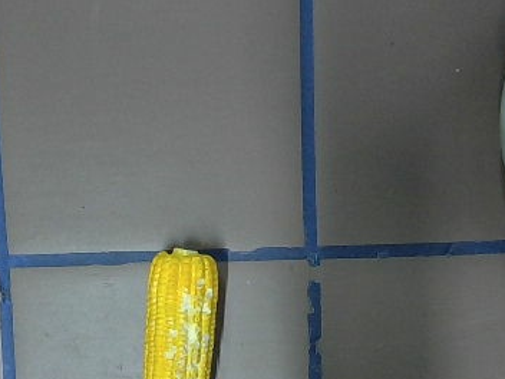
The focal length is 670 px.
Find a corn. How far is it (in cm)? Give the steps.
Pixel: (178, 361)
Endpoints: (144, 370), (212, 373)
Apparent span = sqrt((212 - 144)^2 + (373 - 370)^2) = 68 px
Physical span ≈ 4.9 cm
Distance from the camera = focal length * physical span / apparent span = 670 * 4.9 / 68 = 48.3 cm
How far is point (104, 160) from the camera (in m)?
0.50
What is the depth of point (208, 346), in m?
0.48
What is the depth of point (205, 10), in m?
0.49
